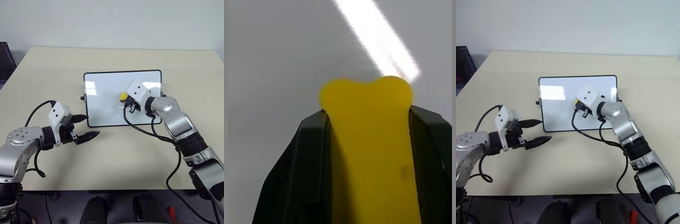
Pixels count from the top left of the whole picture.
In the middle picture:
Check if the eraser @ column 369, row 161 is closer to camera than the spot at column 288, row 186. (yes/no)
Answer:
no
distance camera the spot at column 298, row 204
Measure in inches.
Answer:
The depth is 2.5 in.
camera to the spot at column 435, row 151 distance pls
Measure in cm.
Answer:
The camera is 7.2 cm from the spot at column 435, row 151.
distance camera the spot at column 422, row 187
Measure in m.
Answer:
0.083 m from the camera.
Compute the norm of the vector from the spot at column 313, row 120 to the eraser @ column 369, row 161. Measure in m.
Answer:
It comes to 0.021 m.
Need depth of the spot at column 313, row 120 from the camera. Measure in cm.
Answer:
About 9.0 cm from the camera.
